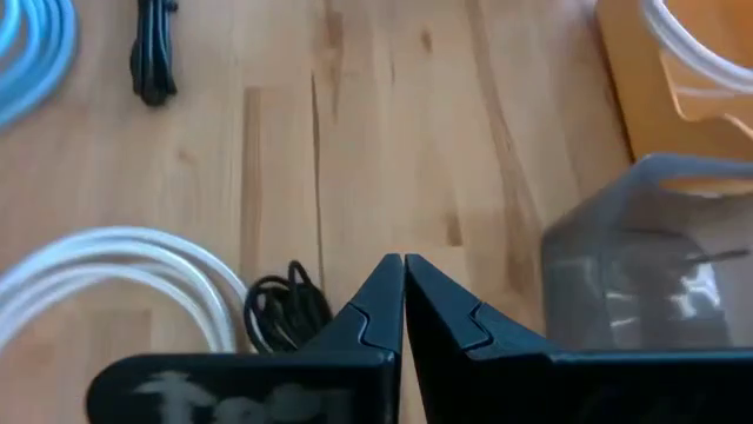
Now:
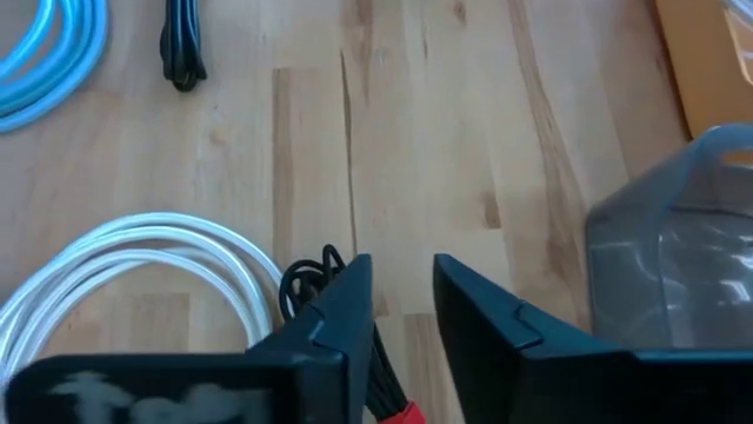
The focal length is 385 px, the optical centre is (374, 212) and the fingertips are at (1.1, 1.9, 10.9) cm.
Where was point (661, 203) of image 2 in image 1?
[608, 222]
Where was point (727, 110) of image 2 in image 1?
[665, 139]
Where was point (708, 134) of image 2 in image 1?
[646, 162]
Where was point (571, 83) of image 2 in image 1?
[528, 112]
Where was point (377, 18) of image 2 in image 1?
[347, 44]
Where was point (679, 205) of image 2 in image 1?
[624, 225]
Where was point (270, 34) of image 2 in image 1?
[241, 55]
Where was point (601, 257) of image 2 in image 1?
[556, 274]
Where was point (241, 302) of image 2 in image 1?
[205, 317]
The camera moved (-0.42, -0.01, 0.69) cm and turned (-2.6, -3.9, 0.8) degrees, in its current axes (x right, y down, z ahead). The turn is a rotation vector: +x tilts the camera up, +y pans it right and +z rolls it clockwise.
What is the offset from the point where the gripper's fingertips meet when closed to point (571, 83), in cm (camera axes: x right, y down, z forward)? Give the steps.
Same point in image 1: (528, 112)
Lens distortion: small
With the camera's turn undone = (528, 112) rotated by (2.6, 3.9, -0.8) degrees = (560, 87)
Shift in x = 560 - 571 = -11 px
Pixels from centre = 560 - 374 = 186 px
Depth = (focal length * move right - pixels from centre * move ahead) / shift = (385 * (-0.42) - 186 * 0.69) / (-11) = (-161.7 - 128.34) / (-11) = -290.04 / (-11) = 26.4 cm
Right of the camera = (x - centre x) * depth / focal length = (571 - 374) * 26.4 / 385 = 13.5 cm
Down from the camera = (y - centre y) * depth / focal length = (83 - 212) * 26.4 / 385 = -8.8 cm
Offset = (right, down, depth) - fingertips = (13.5, -8.8, 26.4) - (1.1, 1.9, 10.9) = (12.4, -10.7, 15.5) cm
Is that point where the fingertips would close? no
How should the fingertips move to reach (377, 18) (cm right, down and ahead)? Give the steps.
Same point in image 1: (347, 44)
Lens distortion: small
With the camera's turn undone = (347, 44) rotated by (2.6, 3.9, -0.8) degrees = (370, 23)
Shift in x = 370 - 377 = -7 px, too small to triangulate
Depth by eye ≈ 25.8 cm
Right of the camera = (x - centre x) * depth / focal length = (377 - 374) * 25.8 / 385 = 0.2 cm
Down from the camera = (y - centre y) * depth / focal length = (18 - 212) * 25.8 / 385 = -13.0 cm
Offset = (right, down, depth) - fingertips = (0.2, -13.0, 25.8) - (1.1, 1.9, 10.9) = (-0.9, -14.9, 14.9) cm
Is that point where the fingertips would close? no
